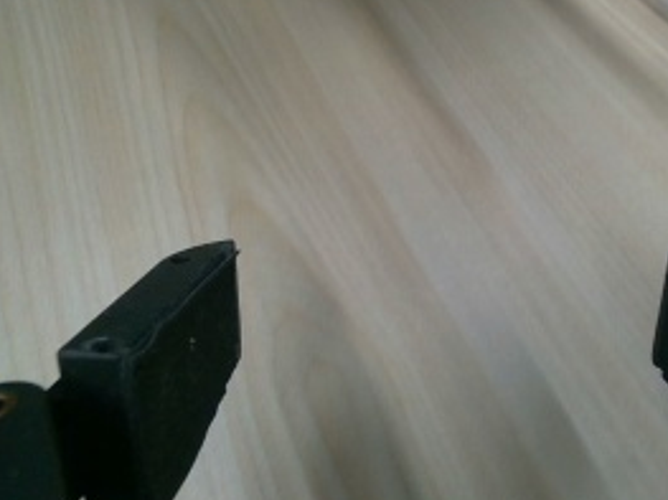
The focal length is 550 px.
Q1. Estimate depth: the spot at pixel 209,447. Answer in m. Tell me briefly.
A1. Its depth is about 0.128 metres.

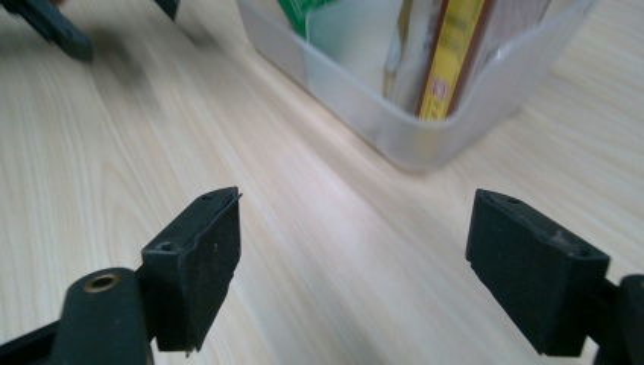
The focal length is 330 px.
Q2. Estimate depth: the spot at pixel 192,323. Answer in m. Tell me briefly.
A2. Its depth is about 0.066 metres.

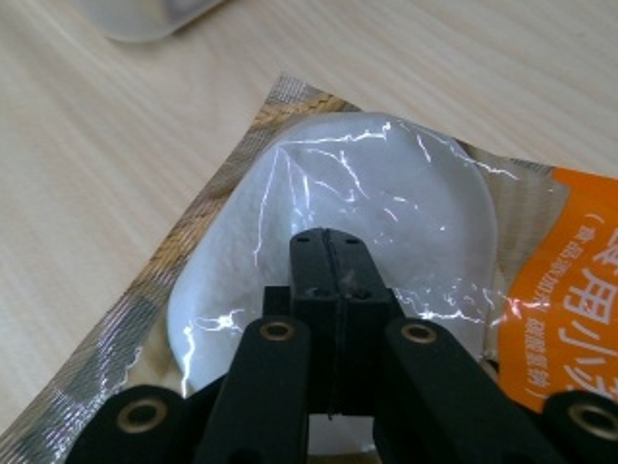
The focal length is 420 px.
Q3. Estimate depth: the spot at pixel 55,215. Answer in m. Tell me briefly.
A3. Its depth is about 0.135 metres.

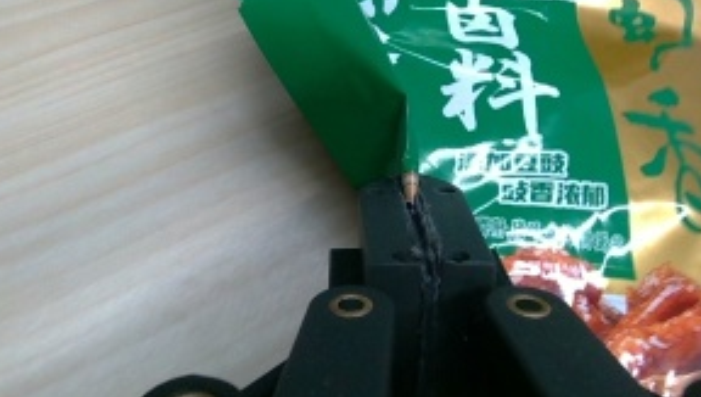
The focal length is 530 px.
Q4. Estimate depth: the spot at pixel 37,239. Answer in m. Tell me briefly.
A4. Its depth is about 0.128 metres.

